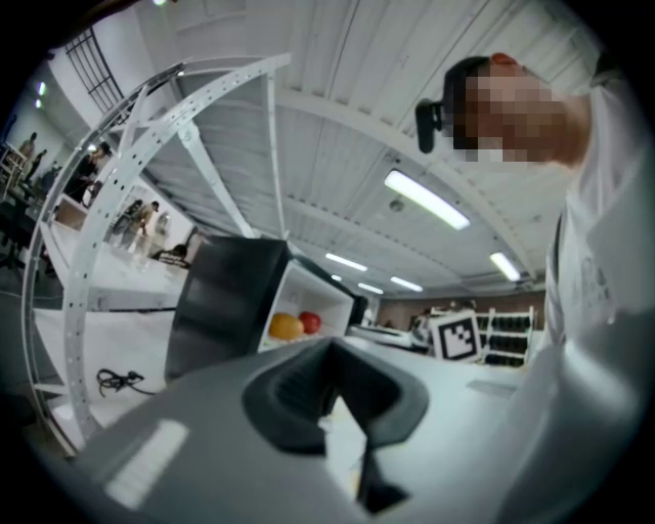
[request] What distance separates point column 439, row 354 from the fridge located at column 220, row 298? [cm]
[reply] approx 33.6 cm
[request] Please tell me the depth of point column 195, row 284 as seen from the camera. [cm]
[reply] About 28.7 cm from the camera.
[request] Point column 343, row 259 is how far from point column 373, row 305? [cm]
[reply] 287.3 cm or so.
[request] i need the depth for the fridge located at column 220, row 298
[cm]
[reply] Looks like 23.0 cm.
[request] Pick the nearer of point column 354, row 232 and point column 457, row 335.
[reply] Pretty sure it's point column 457, row 335.
